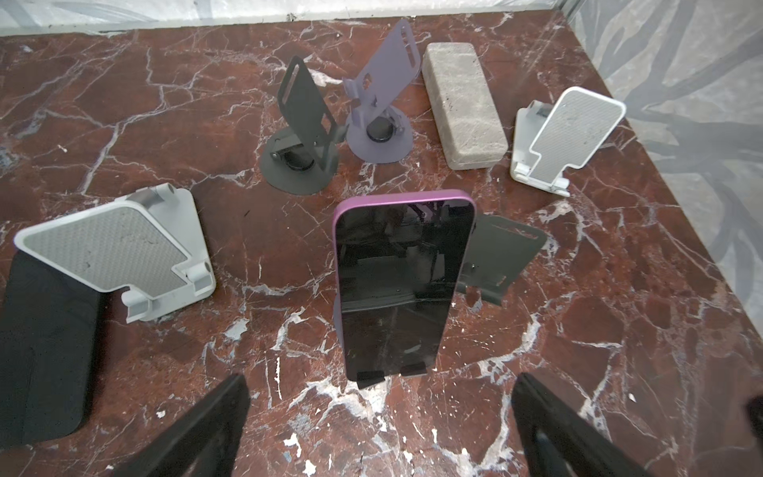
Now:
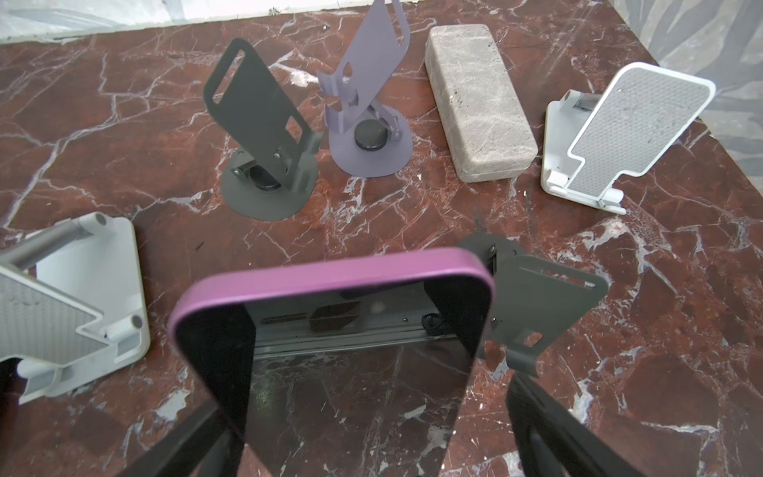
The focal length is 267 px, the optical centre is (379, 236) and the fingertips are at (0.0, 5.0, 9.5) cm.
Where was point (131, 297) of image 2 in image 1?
[201, 249]
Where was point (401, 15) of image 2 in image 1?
[411, 40]
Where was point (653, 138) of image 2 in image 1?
[588, 140]
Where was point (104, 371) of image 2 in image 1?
[183, 304]
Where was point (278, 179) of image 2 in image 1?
[306, 162]
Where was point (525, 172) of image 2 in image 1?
[498, 163]
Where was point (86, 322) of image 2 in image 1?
[180, 261]
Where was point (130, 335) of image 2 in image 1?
[204, 276]
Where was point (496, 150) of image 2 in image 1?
[477, 145]
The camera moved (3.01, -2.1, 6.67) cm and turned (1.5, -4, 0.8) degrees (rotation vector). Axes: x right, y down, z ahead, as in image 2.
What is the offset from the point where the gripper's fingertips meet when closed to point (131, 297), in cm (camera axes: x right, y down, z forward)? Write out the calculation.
In image 1: (201, 249)
Lens distortion: small
Without the rotation = (201, 249) rotated by (-1.5, 4, -0.8) degrees = (227, 258)
Shift in x = 227 − 131 = 96 px
Pixels from centre = 227 − 379 = -152 px
Depth = (focal length × move right − pixels from centre × move ahead) ÷ shift = (267 × 3.01 − (-152) × 6.67) ÷ 96 = (803.67 − (-1013.84)) ÷ 96 = 1817.51 ÷ 96 = 18.9 cm
Right of the camera ≈ -17.6 cm
Down from the camera ≈ 4.0 cm
Offset = (right, down, depth) − fingertips = (-17.6, 4.0, 18.9) − (0.0, 5.0, 9.5) = (-17.6, -1.0, 9.4) cm
Is that point where the fingertips would close? no
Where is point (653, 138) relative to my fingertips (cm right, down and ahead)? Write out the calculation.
In image 1: (588, 140)
Lens distortion: small
Without the rotation = (588, 140) rotated by (-1.5, 4, -0.8) degrees = (616, 139)
Shift in x = 616 − 653 = -37 px
Pixels from centre = 616 − 379 = 237 px
Depth = (focal length × move right − pixels from centre × move ahead) ÷ shift = (267 × 3.01 − 237 × 6.67) ÷ (-37) = (803.67 − 1580.79) ÷ (-37) = -777.12 ÷ (-37) = 21.0 cm
Right of the camera ≈ 21.6 cm
Down from the camera ≈ -7.3 cm
Offset = (right, down, depth) − fingertips = (21.6, -7.3, 21.0) − (0.0, 5.0, 9.5) = (21.6, -12.3, 11.5) cm
Is that point where the fingertips would close? no
